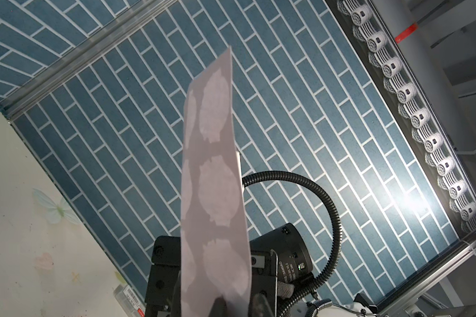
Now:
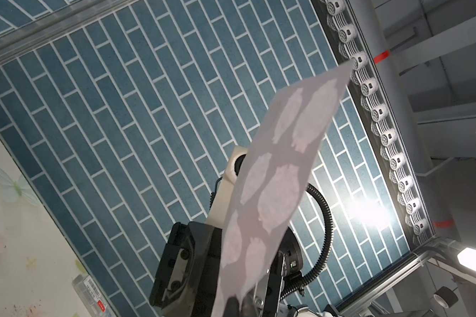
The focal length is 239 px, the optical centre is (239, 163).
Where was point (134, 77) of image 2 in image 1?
[152, 94]
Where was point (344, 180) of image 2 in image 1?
[373, 170]
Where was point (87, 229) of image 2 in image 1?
[124, 241]
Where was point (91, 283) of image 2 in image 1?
[130, 292]
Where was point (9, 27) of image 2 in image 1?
[41, 67]
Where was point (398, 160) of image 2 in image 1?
[434, 141]
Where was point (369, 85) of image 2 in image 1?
[392, 66]
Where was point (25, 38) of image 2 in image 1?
[55, 74]
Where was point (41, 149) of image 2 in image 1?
[77, 172]
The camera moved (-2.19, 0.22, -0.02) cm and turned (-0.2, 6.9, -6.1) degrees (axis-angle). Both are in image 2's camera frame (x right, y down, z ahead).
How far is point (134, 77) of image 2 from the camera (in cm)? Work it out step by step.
In image 1: (152, 94)
Lens distortion: small, but non-square pixels can throw off triangulation
Estimated depth ≈ 60.3 cm
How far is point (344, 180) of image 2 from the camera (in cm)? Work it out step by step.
In image 1: (373, 170)
Lens distortion: small
Corrected for the turn = (373, 170) rotated by (0.2, -6.9, 6.1) degrees = (336, 181)
Parallax in x = 336 - 344 = -8 px, too small to triangulate
Estimated depth ≈ 73.8 cm
